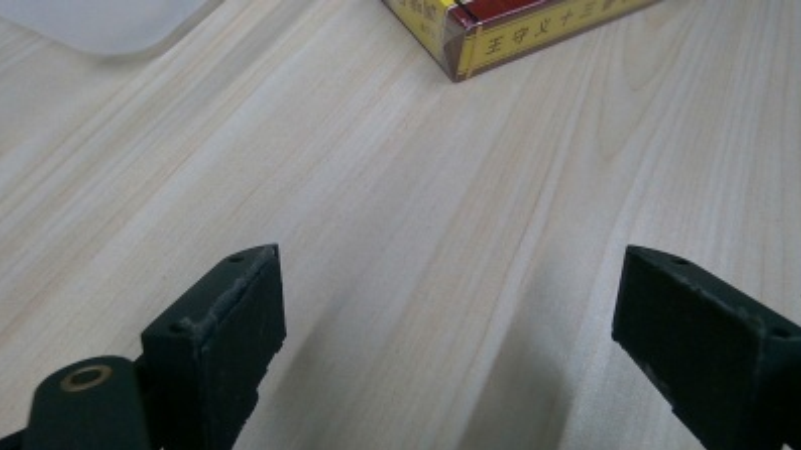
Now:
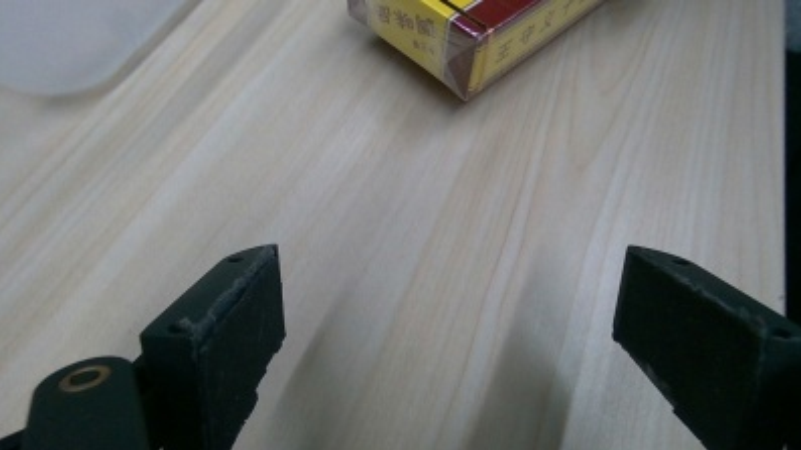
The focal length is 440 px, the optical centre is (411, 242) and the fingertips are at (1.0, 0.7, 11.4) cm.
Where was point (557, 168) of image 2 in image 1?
[585, 156]
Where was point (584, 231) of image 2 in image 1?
[607, 219]
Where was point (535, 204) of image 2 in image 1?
[560, 190]
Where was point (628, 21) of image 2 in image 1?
[662, 23]
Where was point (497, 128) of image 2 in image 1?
[527, 113]
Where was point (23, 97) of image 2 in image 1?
[78, 55]
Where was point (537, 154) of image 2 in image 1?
[565, 141]
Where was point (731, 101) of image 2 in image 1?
[762, 104]
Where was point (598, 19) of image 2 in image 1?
[632, 21]
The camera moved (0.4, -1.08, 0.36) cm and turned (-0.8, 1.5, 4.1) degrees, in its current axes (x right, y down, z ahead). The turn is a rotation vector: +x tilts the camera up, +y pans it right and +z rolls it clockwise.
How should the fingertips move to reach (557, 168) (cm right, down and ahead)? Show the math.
Same point in image 1: (585, 156)
Lens distortion: small
Without the rotation = (585, 156) rotated by (0.8, -1.5, -4.1) degrees = (566, 139)
Parallax in y = 139 - 168 = -29 px
Pixels from centre = 139 - 242 = -103 px
Depth = (focal length * move down - pixels from centre * move ahead) / parallax = (440 * (-1.08) - (-103) * 0.36) / (-29) = (-475.2 - (-37.08)) / (-29) = -438.12 / (-29) = 15.1 cm
Right of the camera = (x - centre x) * depth / focal length = (557 - 411) * 15.1 / 440 = 5.0 cm
Down from the camera = (y - centre y) * depth / focal length = (168 - 242) * 15.1 / 440 = -2.5 cm
Offset = (right, down, depth) - fingertips = (5.0, -2.5, 15.1) - (1.0, 0.7, 11.4) = (4.0, -3.2, 3.7) cm
Between the fingers? no
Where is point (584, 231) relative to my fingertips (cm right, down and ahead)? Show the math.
Same point in image 1: (607, 219)
Lens distortion: small
Without the rotation = (607, 219) rotated by (0.8, -1.5, -4.1) degrees = (591, 200)
Parallax in y = 200 - 231 = -31 px
Pixels from centre = 200 - 242 = -42 px
Depth = (focal length * move down - pixels from centre * move ahead) / parallax = (440 * (-1.08) - (-42) * 0.36) / (-31) = (-475.2 - (-15.12)) / (-31) = -460.08 / (-31) = 14.8 cm
Right of the camera = (x - centre x) * depth / focal length = (584 - 411) * 14.8 / 440 = 5.8 cm
Down from the camera = (y - centre y) * depth / focal length = (231 - 242) * 14.8 / 440 = -0.4 cm
Offset = (right, down, depth) - fingertips = (5.8, -0.4, 14.8) - (1.0, 0.7, 11.4) = (4.8, -1.1, 3.4) cm
Between the fingers? no
